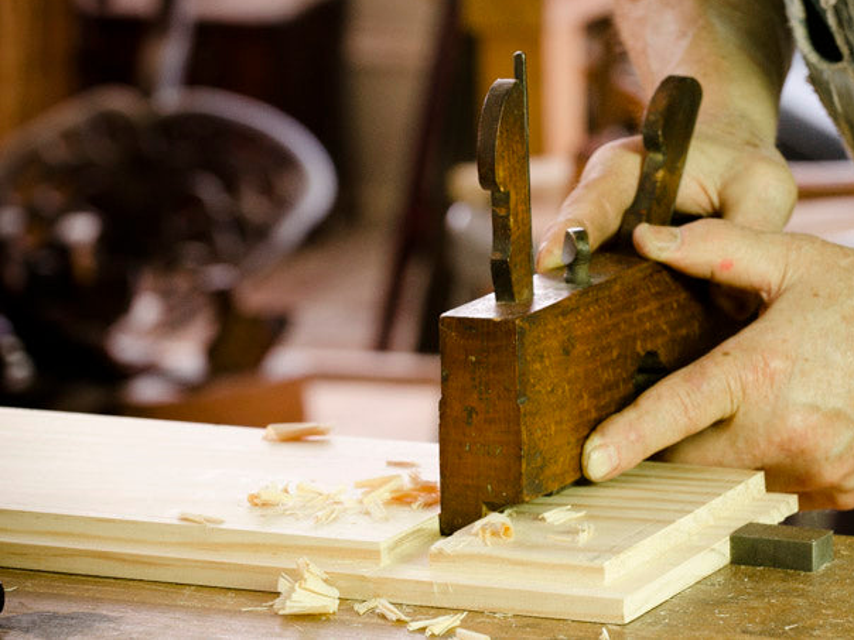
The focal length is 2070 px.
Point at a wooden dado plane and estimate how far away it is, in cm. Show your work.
Location: (559, 320)
Edges: (453, 531), (669, 78)
Size in the image = sqrt((669 - 453)^2 + (531 - 78)^2) = 502 px
Real size ≈ 20.0 cm
Distance from the camera = focal length * real size / size in the image = 2070 * 20.0 / 502 = 82.5 cm
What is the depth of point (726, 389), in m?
0.87
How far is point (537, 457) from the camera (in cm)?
81.4
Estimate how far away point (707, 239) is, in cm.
91.6
